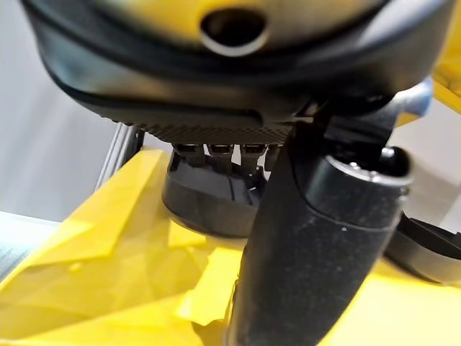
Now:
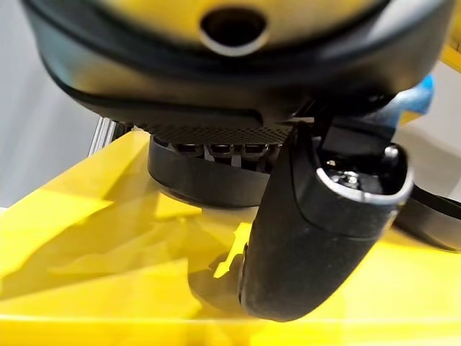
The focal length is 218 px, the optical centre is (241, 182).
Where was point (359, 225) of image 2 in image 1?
on the gripper
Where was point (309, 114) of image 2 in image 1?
on the gripper
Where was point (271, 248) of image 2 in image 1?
on the gripper
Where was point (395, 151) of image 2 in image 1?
on the gripper
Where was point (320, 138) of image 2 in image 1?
on the gripper
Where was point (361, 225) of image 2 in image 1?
on the gripper
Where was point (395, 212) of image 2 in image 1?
on the gripper
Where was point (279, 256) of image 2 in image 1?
on the gripper
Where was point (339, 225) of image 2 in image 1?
on the gripper
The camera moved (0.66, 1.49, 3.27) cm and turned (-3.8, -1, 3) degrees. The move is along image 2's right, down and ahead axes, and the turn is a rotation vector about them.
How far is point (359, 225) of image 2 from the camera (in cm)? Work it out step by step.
In image 1: it moves with the camera, so can't triangulate
Depth: about 6.1 cm
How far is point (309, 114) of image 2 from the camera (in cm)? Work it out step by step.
In image 1: it moves with the camera, so can't triangulate
Depth: about 6.6 cm
